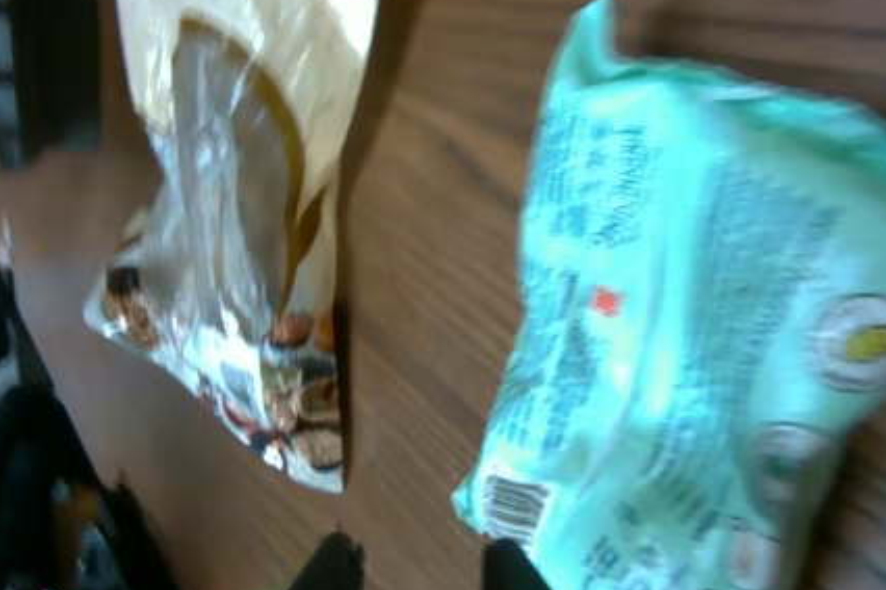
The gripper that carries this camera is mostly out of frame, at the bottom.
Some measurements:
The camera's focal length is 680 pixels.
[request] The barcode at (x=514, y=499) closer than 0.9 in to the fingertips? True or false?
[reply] False
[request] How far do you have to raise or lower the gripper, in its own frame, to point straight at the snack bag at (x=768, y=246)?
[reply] Up 4.2 cm
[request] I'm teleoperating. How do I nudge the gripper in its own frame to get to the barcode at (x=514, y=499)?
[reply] Right 1.6 cm / down 2.4 cm / forward 4.5 cm
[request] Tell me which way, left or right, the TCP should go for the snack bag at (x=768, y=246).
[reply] Right
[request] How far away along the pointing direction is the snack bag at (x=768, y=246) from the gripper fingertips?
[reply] 1.7 cm
